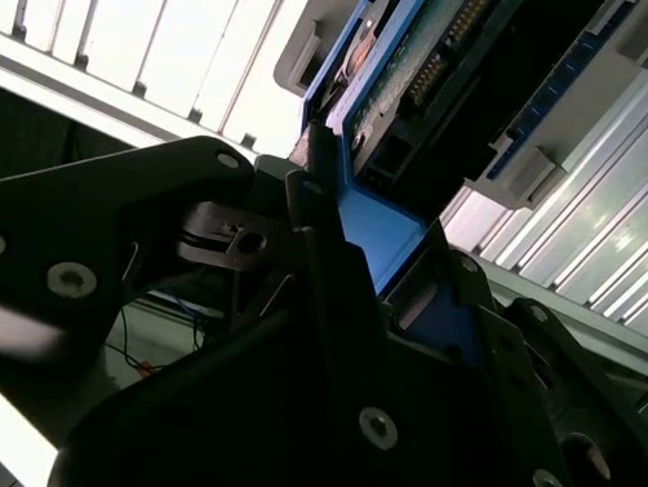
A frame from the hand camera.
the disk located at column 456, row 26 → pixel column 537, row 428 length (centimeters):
9
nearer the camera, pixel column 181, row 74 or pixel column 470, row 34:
pixel column 470, row 34
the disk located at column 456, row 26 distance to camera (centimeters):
11
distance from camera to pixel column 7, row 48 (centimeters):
32
